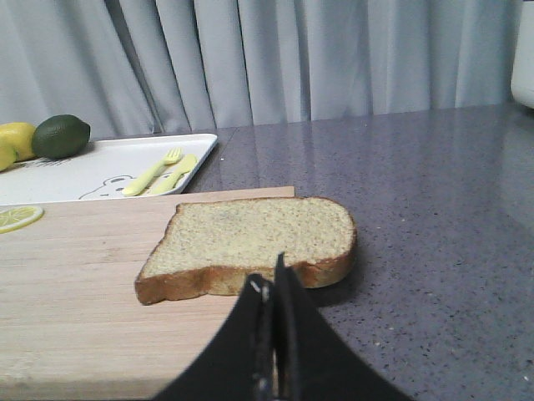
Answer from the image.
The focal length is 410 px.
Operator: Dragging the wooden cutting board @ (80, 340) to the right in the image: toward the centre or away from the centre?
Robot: toward the centre
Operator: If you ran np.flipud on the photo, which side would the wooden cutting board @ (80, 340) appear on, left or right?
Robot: left
